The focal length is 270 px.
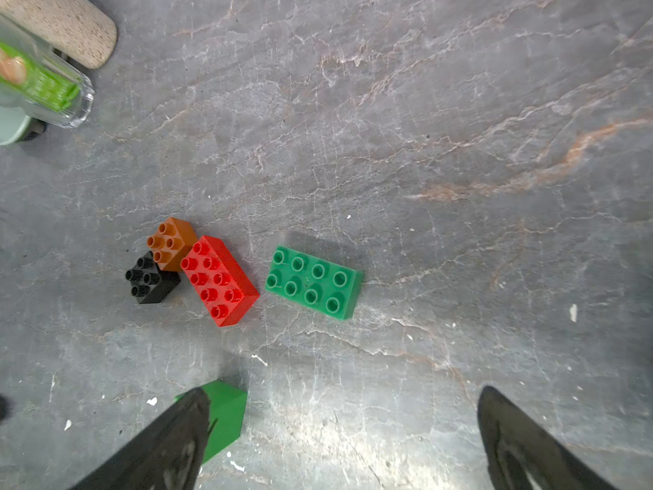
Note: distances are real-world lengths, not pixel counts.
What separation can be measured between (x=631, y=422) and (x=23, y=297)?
0.562 metres

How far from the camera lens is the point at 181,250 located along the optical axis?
0.784 feet

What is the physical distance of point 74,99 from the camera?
348mm

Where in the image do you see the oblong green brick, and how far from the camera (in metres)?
(314,282), 0.187 metres

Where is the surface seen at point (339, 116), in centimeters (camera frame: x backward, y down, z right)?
(-21.8, -9.5, 1.1)

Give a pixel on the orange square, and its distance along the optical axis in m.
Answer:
(170, 241), 0.242 m

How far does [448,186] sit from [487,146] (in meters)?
0.034

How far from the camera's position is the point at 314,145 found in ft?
0.732

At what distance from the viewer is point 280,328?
0.213 meters

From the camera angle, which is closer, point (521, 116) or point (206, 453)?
point (521, 116)

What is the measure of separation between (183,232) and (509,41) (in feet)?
0.924

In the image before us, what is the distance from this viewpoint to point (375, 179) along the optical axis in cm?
19.9

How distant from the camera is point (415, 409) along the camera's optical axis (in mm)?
168

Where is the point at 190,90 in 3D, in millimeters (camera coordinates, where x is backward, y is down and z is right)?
(-289, -147, -137)

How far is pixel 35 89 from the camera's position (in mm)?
328

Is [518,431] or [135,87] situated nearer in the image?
[518,431]

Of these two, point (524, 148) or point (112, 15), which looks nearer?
point (524, 148)

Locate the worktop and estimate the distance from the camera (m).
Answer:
(426, 127), 0.189 m

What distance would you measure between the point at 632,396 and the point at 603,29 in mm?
196

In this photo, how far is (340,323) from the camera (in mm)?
196
